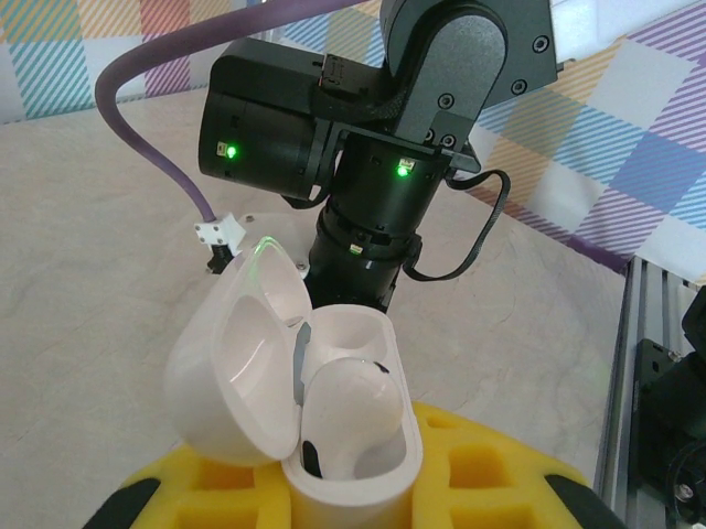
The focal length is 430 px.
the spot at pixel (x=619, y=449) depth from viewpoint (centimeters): 36.7
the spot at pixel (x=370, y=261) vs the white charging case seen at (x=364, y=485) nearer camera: white charging case seen at (x=364, y=485)
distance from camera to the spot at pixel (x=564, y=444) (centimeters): 35.8
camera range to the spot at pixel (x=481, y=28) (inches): 6.2
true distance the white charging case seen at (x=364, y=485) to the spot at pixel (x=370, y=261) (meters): 0.197
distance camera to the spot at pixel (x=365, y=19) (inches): 28.1
